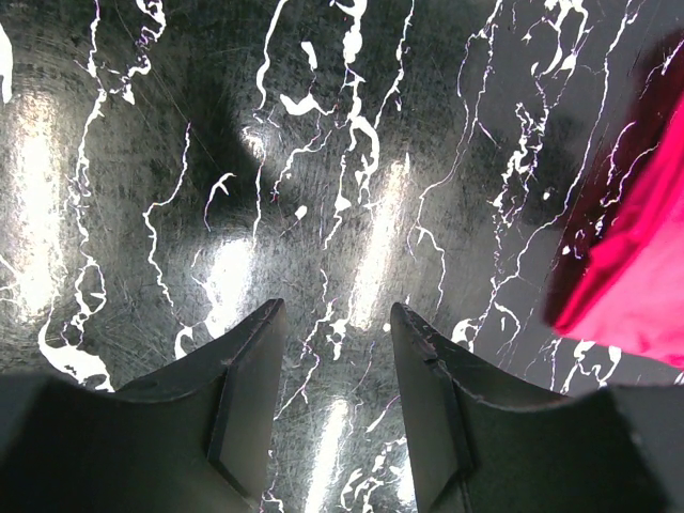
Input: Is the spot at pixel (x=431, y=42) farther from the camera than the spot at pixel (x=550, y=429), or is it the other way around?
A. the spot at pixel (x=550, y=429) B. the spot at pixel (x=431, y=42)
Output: B.
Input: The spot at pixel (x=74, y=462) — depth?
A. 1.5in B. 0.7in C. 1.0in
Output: A.
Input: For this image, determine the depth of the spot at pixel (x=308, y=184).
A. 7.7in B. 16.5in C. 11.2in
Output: A.
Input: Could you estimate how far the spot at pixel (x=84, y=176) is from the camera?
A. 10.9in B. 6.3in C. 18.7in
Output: B.
